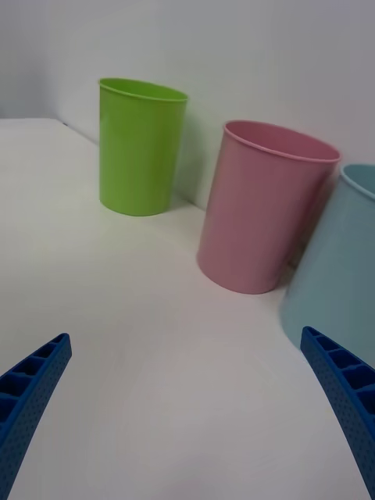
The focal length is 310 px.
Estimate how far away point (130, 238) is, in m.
0.549
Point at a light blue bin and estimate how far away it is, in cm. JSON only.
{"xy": [335, 285], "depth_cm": 34.4}
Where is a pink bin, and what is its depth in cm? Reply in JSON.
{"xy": [262, 191], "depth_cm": 38.4}
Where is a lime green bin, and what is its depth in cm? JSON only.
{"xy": [140, 134], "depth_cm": 51.8}
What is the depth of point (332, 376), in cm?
10.9
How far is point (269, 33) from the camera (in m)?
0.470
